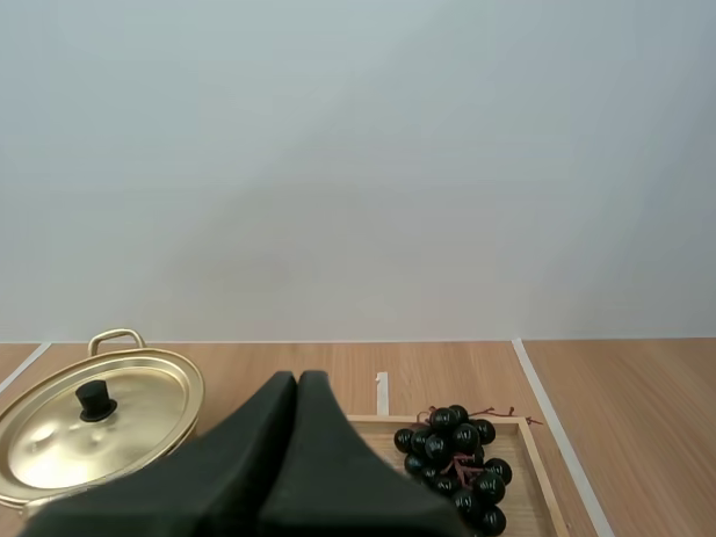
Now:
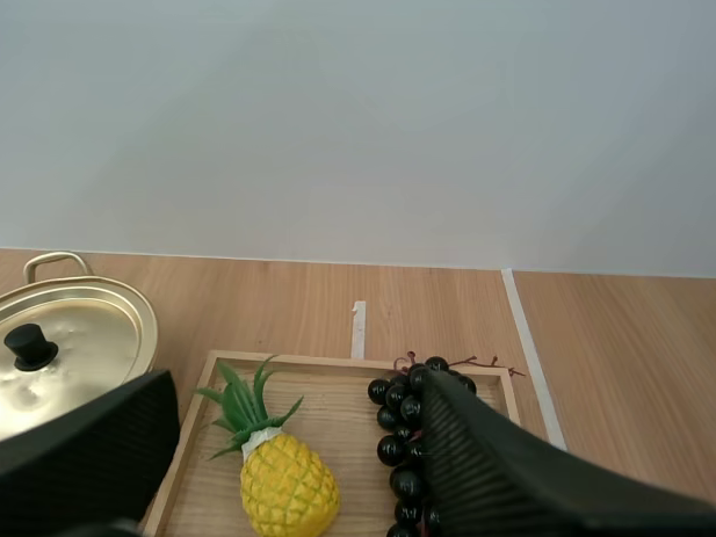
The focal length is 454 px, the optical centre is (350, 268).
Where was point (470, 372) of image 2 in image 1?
[489, 420]
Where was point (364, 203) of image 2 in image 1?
[381, 283]
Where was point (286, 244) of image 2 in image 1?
[313, 325]
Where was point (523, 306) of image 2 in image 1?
[536, 369]
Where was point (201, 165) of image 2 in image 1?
[241, 256]
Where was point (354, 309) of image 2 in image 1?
[377, 378]
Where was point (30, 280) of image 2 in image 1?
[93, 353]
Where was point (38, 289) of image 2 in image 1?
[101, 360]
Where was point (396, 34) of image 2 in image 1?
[397, 142]
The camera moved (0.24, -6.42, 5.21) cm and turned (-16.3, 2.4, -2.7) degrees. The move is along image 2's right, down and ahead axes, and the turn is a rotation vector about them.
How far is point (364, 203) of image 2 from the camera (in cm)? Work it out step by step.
Match in image 1: (381, 283)
Lens distortion: small
With the camera's turn undone = (381, 283) rotated by (16.3, -2.4, 2.7) degrees = (365, 153)
Parallax in y = 153 - 203 = -50 px
Pixels from centre = 153 - 268 = -115 px
Depth = (focal length * move down - pixels from centre * move ahead) / parallax = (454 * (-6.42) - (-115) * 5.21) / (-50) = (-2914.68 - (-599.15)) / (-50) = -2315.53 / (-50) = 46.3 cm
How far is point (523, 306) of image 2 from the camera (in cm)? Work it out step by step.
Match in image 1: (536, 369)
Lens distortion: small
With the camera's turn undone = (536, 369) rotated by (16.3, -2.4, 2.7) degrees = (508, 246)
Parallax in y = 246 - 306 = -60 px
Pixels from centre = 246 - 268 = -22 px
Depth = (focal length * move down - pixels from centre * move ahead) / parallax = (454 * (-6.42) - (-22) * 5.21) / (-60) = (-2914.68 - (-114.62)) / (-60) = -2800.06 / (-60) = 46.7 cm
